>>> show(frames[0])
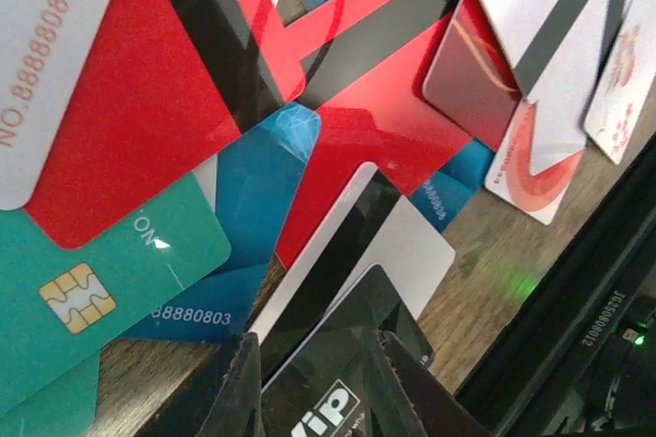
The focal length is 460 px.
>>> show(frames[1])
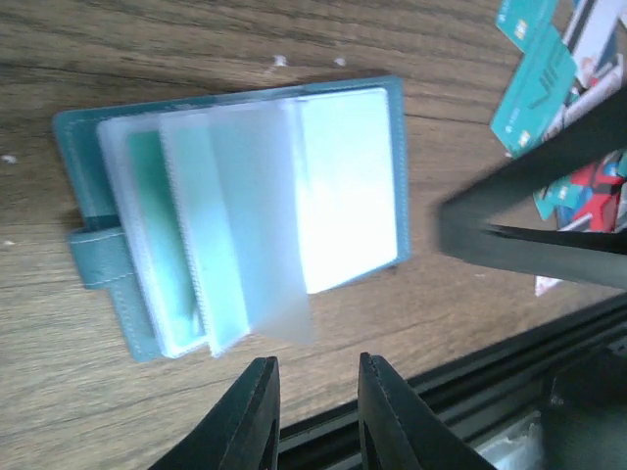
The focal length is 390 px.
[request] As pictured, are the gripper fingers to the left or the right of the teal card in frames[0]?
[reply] right
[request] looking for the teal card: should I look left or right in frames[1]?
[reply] right
